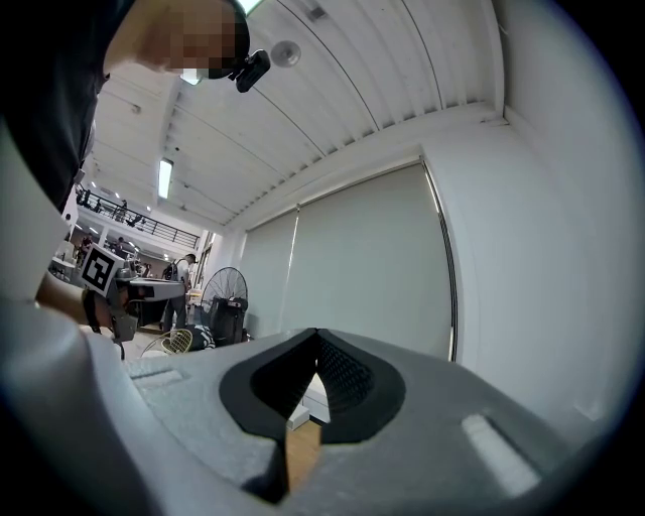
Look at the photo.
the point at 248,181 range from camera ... 87.2 in.
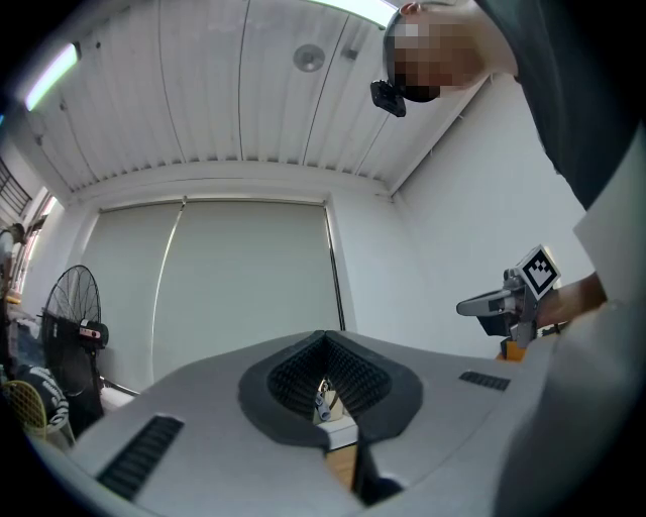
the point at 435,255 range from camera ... 59.1 in.
